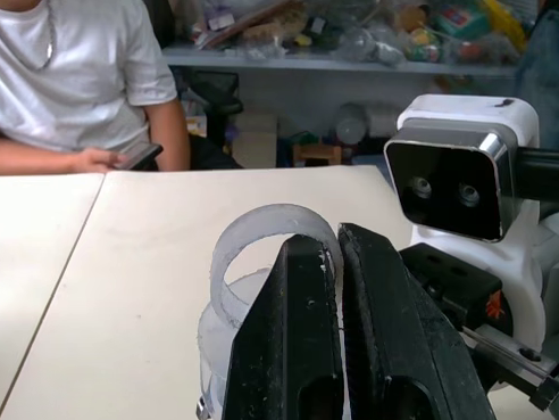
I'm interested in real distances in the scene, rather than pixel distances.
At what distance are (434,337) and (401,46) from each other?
150.8 cm

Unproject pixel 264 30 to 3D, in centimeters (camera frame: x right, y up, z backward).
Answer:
(-4.8, 56.8, -140.5)

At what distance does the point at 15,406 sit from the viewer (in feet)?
0.992

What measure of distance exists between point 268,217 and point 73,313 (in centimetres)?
34.2

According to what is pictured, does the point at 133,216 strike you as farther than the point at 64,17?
No

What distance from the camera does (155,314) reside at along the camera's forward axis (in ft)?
1.250

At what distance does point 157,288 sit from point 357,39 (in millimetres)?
1212

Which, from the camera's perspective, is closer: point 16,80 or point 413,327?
point 413,327

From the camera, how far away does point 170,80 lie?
3.265ft

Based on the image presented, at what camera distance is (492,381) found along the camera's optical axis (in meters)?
0.140

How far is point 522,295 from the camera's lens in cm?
16.0

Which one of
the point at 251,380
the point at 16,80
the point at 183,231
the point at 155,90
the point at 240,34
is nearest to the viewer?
the point at 251,380

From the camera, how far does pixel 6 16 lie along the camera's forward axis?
75.2cm

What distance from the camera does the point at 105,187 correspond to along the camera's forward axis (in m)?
0.571

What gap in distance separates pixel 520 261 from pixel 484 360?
0.043 metres

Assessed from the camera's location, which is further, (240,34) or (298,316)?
(240,34)

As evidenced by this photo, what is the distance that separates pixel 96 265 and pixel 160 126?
0.615 metres

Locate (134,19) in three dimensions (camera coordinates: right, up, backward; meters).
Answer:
(-0.291, 0.382, -0.893)

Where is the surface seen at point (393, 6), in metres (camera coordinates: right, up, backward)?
(0.380, 0.678, -1.468)

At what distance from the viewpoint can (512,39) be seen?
141.1 centimetres

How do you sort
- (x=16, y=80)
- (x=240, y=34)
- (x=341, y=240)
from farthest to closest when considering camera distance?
(x=240, y=34) → (x=16, y=80) → (x=341, y=240)

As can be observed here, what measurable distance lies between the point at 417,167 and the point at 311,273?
0.089 m

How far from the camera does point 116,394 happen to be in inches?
12.33
